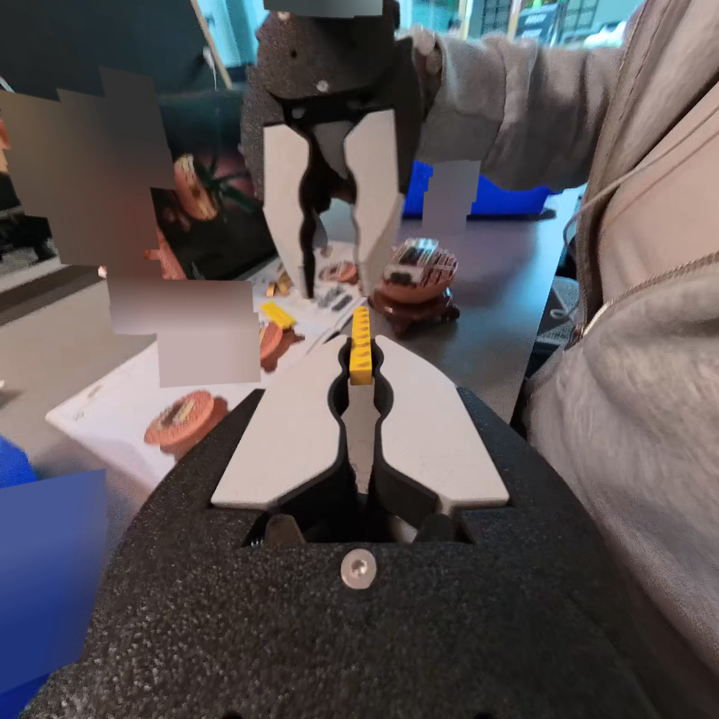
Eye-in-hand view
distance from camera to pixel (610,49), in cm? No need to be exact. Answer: Close to 22 centimeters.
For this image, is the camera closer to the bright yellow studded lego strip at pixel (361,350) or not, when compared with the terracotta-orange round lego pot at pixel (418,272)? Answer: yes
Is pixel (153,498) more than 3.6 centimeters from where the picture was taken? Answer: yes
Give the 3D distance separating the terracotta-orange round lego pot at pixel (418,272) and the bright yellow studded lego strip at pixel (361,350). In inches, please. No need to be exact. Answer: Roughly 6 inches.
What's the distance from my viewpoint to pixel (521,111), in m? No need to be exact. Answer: It's 0.22 meters away.
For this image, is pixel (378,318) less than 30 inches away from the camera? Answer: yes
